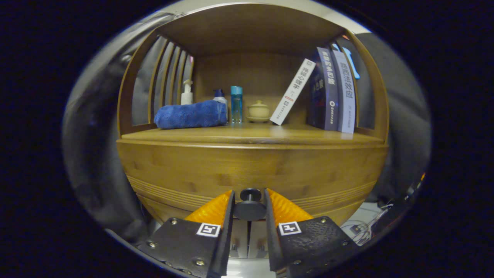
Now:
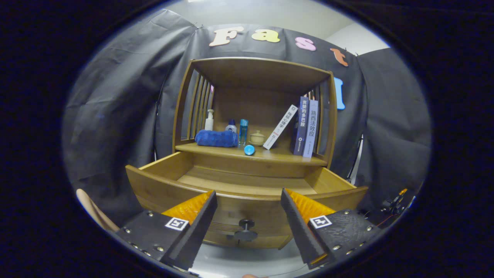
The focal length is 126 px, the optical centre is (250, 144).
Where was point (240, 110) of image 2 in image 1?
[231, 79]
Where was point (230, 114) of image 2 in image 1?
[217, 85]
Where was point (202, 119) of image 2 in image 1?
[176, 95]
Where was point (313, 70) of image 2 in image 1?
[325, 20]
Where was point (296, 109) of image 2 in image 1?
[313, 64]
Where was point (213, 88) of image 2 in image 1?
[192, 59]
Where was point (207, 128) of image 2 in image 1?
[183, 106]
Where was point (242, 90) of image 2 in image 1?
[231, 54]
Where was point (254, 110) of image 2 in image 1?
[250, 75]
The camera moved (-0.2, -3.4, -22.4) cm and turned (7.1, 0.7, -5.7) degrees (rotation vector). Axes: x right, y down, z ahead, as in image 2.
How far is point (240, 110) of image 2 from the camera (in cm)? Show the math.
Same point in image 1: (231, 79)
Lens distortion: too large to triangulate
Estimated depth: about 70.1 cm
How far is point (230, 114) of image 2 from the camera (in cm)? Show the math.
Same point in image 1: (217, 85)
Lens distortion: too large to triangulate
Estimated depth: about 70.5 cm
